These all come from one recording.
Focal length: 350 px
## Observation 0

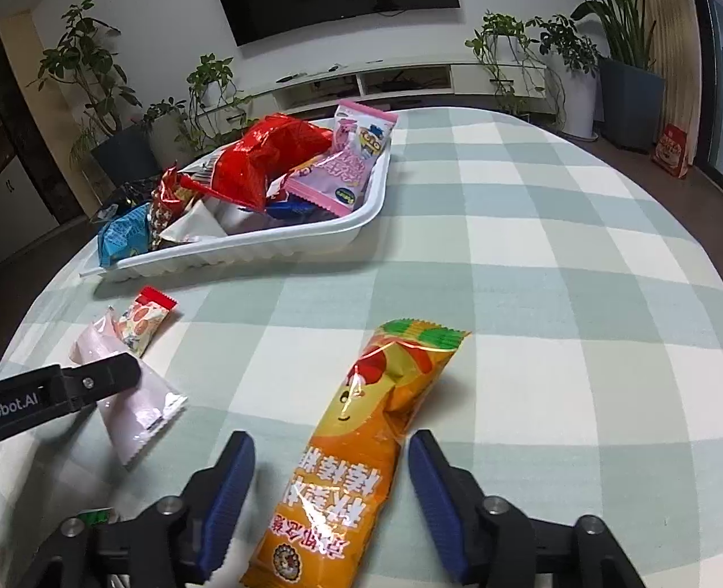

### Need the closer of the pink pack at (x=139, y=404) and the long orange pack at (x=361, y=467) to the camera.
long orange pack

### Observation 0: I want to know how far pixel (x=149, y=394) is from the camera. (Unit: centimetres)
15.1

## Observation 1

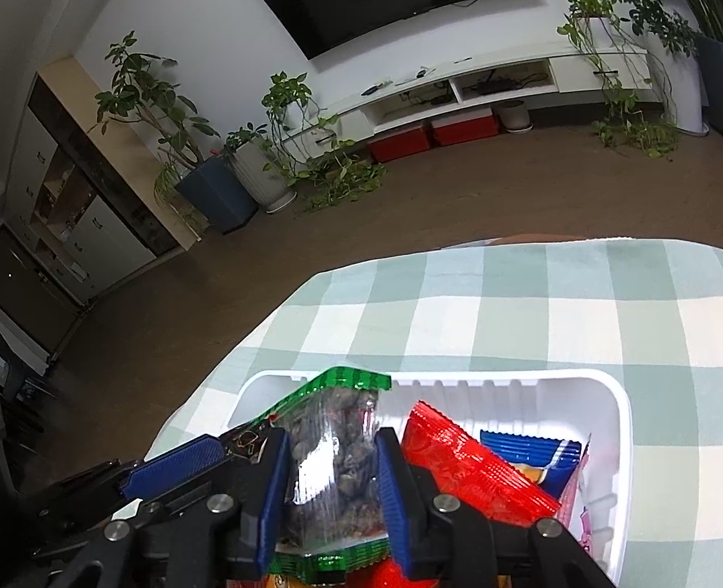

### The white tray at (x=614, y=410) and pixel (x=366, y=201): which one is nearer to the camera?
white tray at (x=614, y=410)

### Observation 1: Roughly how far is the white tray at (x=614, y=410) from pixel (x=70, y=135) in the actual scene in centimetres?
327.1

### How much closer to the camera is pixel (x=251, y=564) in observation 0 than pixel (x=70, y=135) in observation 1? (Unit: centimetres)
179.6

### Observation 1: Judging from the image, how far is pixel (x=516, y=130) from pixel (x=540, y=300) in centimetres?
182.1

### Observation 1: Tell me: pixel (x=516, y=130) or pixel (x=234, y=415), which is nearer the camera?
pixel (x=234, y=415)

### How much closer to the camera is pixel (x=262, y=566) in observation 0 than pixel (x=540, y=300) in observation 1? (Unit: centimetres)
16.2

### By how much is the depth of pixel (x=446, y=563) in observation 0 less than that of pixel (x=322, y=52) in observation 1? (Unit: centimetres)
163.6

